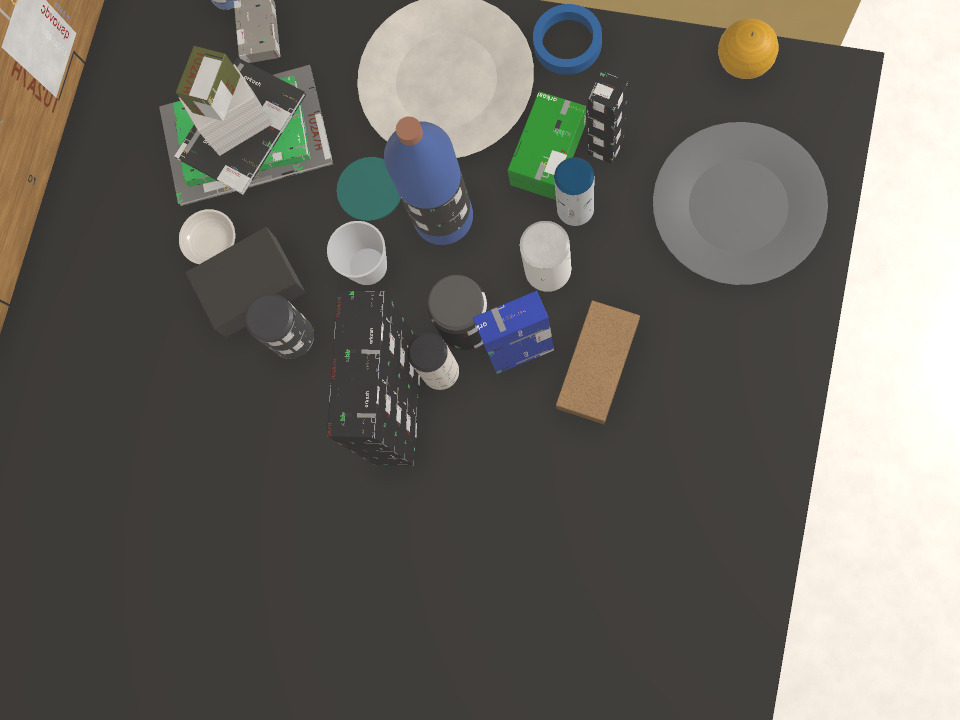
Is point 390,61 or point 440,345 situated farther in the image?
point 390,61

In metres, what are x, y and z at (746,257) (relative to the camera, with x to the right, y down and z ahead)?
(0.372, -0.143, 1.538)

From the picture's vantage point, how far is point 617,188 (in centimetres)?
158.6

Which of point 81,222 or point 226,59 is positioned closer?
point 226,59

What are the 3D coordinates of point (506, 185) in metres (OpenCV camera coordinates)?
(0.039, -0.254, 1.603)

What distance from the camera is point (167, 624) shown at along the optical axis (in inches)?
59.85

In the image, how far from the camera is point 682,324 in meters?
1.535

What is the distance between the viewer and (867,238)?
2.478 metres

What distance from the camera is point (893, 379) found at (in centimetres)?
240.7

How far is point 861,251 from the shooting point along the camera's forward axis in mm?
2473

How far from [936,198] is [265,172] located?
1593 millimetres

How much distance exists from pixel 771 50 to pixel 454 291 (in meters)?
0.565

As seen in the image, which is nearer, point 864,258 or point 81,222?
point 81,222

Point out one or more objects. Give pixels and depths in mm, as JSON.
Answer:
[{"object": "box", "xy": [208, 83], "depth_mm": 1463}]

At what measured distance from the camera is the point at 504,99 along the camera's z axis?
63.82 inches

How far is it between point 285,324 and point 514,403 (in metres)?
0.333

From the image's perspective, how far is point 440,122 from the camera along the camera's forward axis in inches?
64.17

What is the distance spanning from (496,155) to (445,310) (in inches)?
11.79
